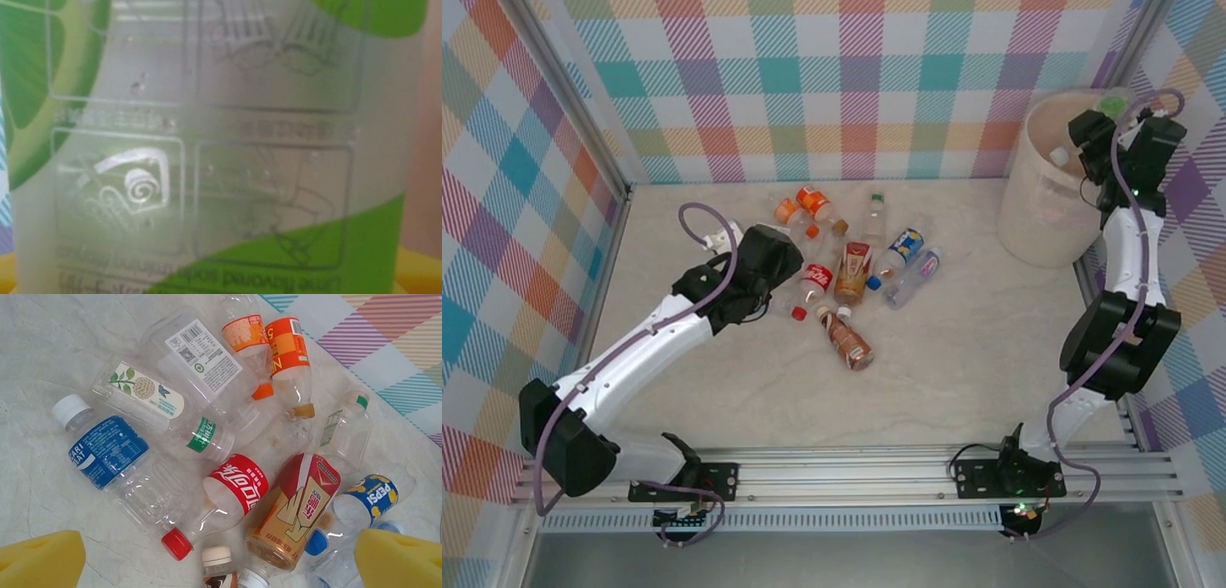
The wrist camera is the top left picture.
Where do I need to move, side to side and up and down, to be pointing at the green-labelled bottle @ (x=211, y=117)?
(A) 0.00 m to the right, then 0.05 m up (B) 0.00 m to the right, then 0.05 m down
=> (A) 0.00 m to the right, then 0.05 m up
